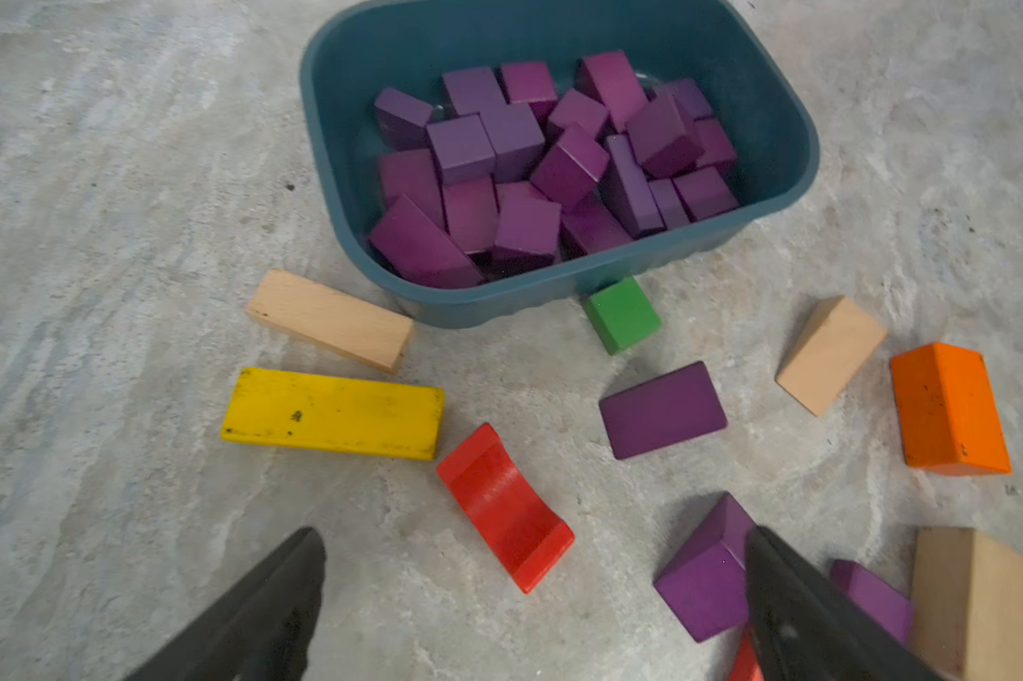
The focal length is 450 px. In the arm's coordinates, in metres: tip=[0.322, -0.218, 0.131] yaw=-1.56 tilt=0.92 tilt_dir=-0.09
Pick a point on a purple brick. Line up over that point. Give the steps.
Purple brick: pixel (701, 574)
Where the gripper would land: (505, 530)
Offset right in the image ≈ 0.084 m
Offset up in the image ≈ -0.016 m
Image right, in the arm's axes = (cos(yaw), sin(yaw)) = (cos(-1.56), sin(-1.56)) = (0.011, -1.000)
Image up, in the arm's axes = (-sin(yaw), cos(yaw)) = (1.000, 0.011)
Move = offset right × image right + offset up × image up = 0.084 × (0.011, -1.000) + (-0.016) × (1.000, 0.011) = (-0.015, -0.084) m
Goal = tip + move = (0.322, -0.218) + (-0.015, -0.084) = (0.307, -0.302) m
Distance to move = √((-0.015)² + (-0.084)²) = 0.085 m
Lined up before moving (within 0.02 m)? 0.085 ≥ 0.02, so no
